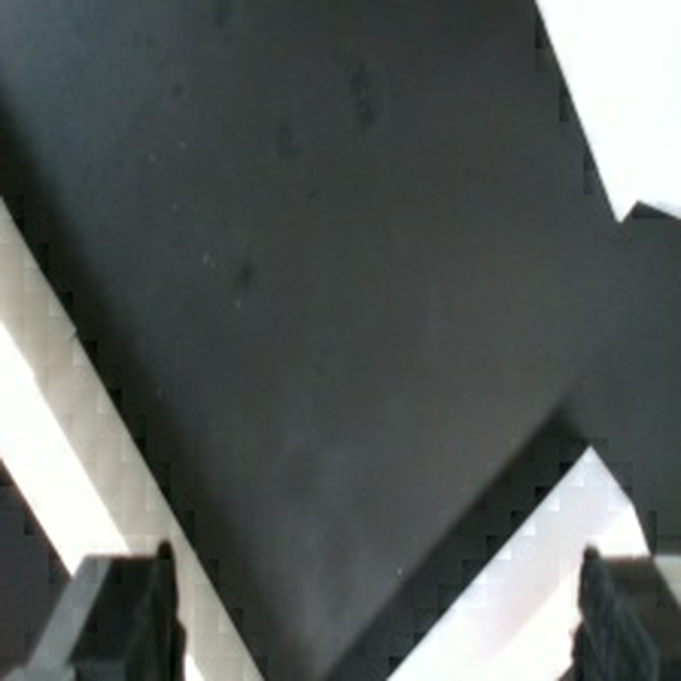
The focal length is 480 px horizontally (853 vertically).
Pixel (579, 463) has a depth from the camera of 0.208 m.
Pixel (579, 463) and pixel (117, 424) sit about 0.192 m from each other.
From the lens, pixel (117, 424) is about 0.190 m away.
